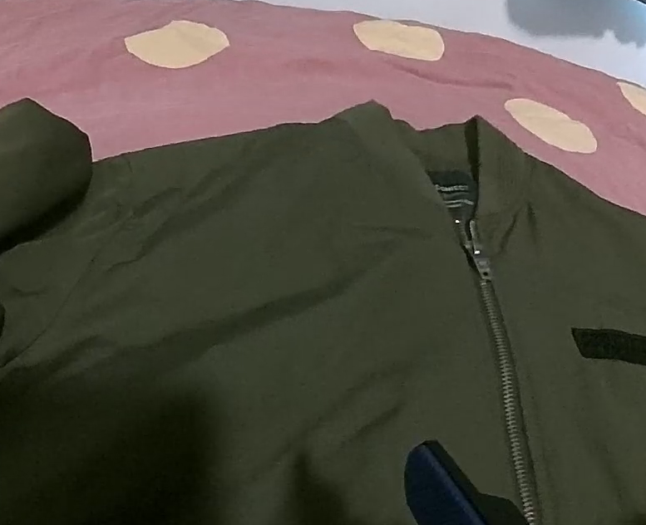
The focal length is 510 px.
* **point column 226, row 460 distance from viewpoint:** 0.158 metres
* **range offset point column 584, row 161 behind point column 181, row 249:** 0.200 metres
* **estimated 3D distance, point column 584, row 161 to point column 34, row 452:** 0.476 metres
* **point column 34, row 452 distance to camera:** 0.143 metres
* **Distance (point column 267, row 92, point column 447, row 32):** 0.301 metres
* **point column 447, row 32 range from camera:** 0.575 metres
* **camera range to point column 267, row 92:** 0.407 metres
* **depth at point column 386, row 222:** 0.262 metres
